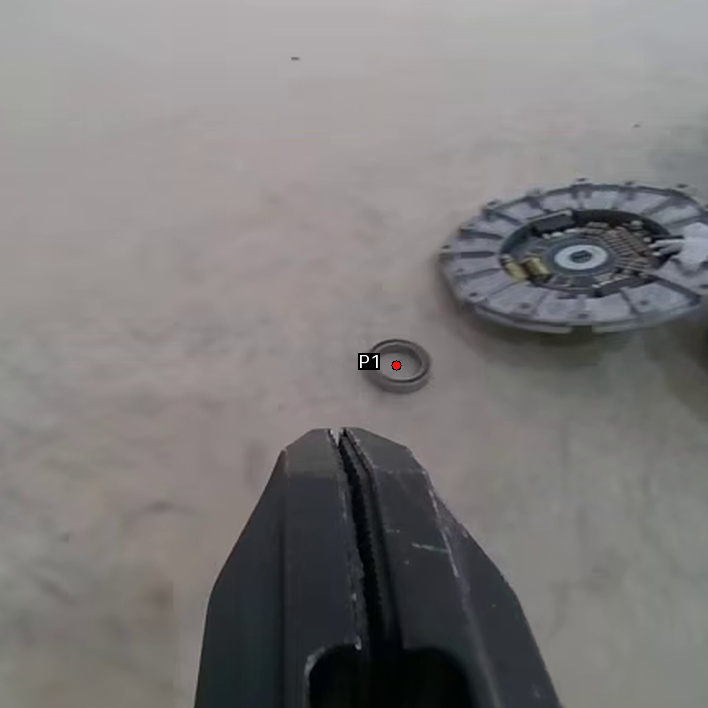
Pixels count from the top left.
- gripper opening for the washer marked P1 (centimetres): 1.9
